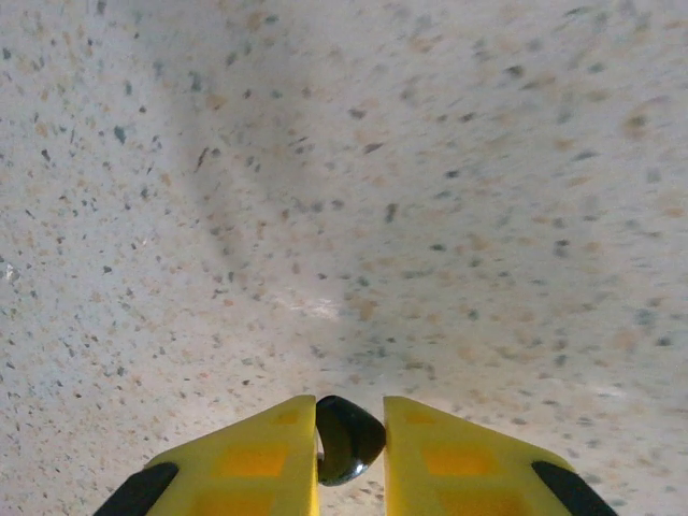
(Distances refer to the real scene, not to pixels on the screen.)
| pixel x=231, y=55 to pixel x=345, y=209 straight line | 0.04 meters |
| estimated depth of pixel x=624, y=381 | 0.09 meters |
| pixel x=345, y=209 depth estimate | 0.10 meters |
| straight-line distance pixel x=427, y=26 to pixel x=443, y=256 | 0.05 meters |
